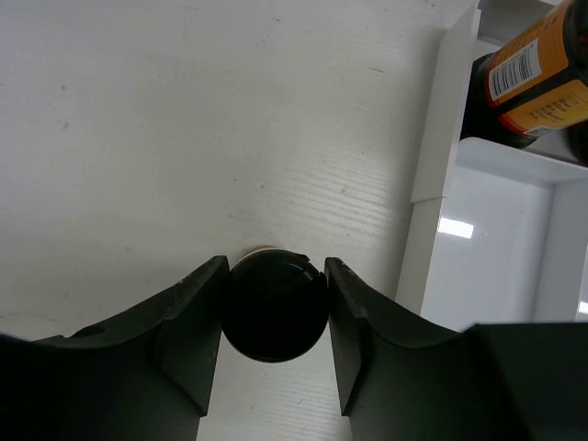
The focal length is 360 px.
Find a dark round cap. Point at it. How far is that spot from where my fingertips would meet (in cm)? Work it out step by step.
Where the fingertips would meet: pixel (275, 265), depth ~ 14.9 cm
Dark round cap: pixel (274, 308), depth ~ 12.6 cm
Ahead = object depth - fingertip depth = 12.6 - 14.9 = -2.3 cm
Right of the fingertips ~ 0.0 cm
Down from the fingertips ~ 1.2 cm
Total distance = sqrt(ahead**2 + right**2 + down**2) = sqrt((-2.3)**2 + 0.0**2 + 1.2**2) = 2.6 cm
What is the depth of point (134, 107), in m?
0.23
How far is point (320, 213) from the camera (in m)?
0.24
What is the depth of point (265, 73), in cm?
24.0
